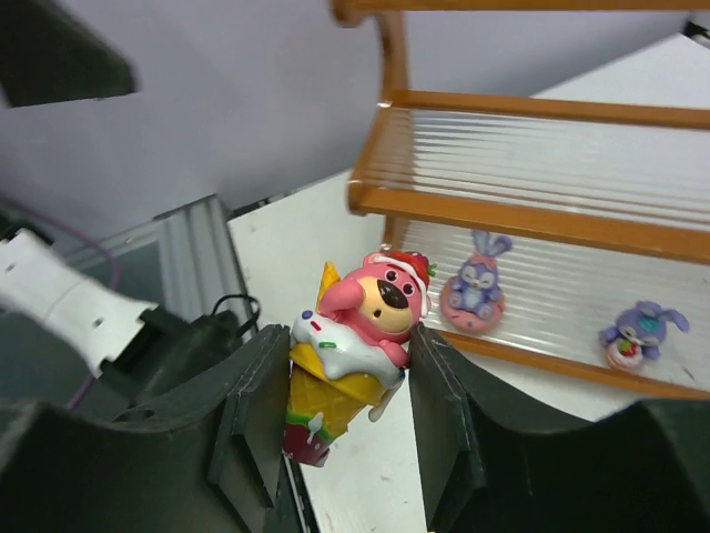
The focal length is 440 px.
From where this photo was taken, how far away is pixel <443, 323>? 43.4 cm
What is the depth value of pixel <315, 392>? 13.3 cm
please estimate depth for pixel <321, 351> 13.1 cm
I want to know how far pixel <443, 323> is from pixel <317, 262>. 16.5 cm
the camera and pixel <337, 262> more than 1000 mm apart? No
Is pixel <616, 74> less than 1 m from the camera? Yes
